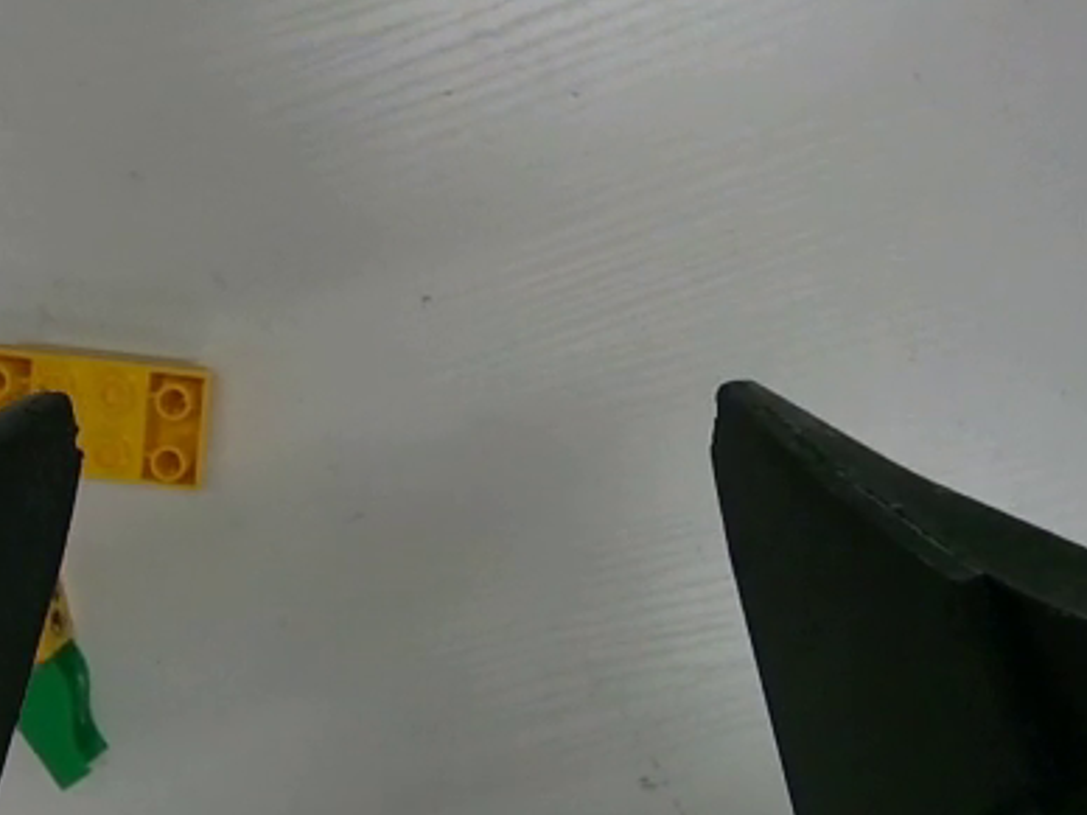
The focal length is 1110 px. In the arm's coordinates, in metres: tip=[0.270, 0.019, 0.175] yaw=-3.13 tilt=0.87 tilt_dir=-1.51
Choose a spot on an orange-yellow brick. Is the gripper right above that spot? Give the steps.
Orange-yellow brick: at (141, 407)
Going straight down, the gripper lands at: (453, 337)
Error right in the picture ≈ -0.080 m
Error up in the picture ≈ -0.016 m
Picture right, in the arm's axes = (cos(yaw), sin(yaw)) = (cos(-3.13), sin(-3.13)) = (-1.000, -0.012)
Picture up, in the arm's axes = (-sin(yaw), cos(yaw)) = (0.012, -1.000)
Move = error right · picture right + error up · picture up = -0.080 · (-1.000, -0.012) + (-0.016) · (0.012, -1.000) = (0.080, 0.017) m
Goal = tip + move = (0.270, 0.019) + (0.080, 0.017) = (0.350, 0.036) m
Distance to move = √(0.080² + 0.017²) = 0.082 m
Lined up (within 0.02 m)? 0.082 ≥ 0.02, so no
